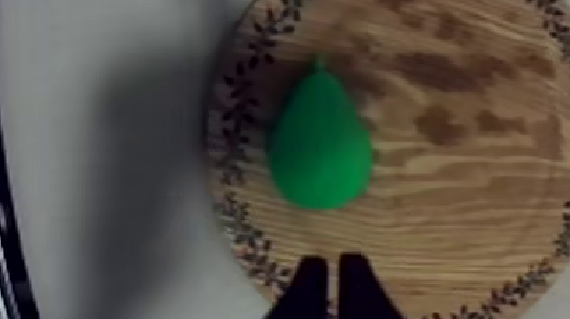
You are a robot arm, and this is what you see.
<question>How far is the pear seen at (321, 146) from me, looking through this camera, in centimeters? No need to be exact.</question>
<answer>Maybe 30 cm.</answer>
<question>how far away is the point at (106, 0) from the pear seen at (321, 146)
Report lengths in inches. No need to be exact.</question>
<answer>That's roughly 7 in.</answer>
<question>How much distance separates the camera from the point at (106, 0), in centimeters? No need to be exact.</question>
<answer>I'd say 32 cm.</answer>
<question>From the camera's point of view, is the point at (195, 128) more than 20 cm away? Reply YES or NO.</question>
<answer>YES</answer>
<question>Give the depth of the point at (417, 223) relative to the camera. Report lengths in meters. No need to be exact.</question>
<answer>It's 0.37 m away.</answer>
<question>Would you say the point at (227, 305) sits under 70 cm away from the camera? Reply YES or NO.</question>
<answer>YES</answer>
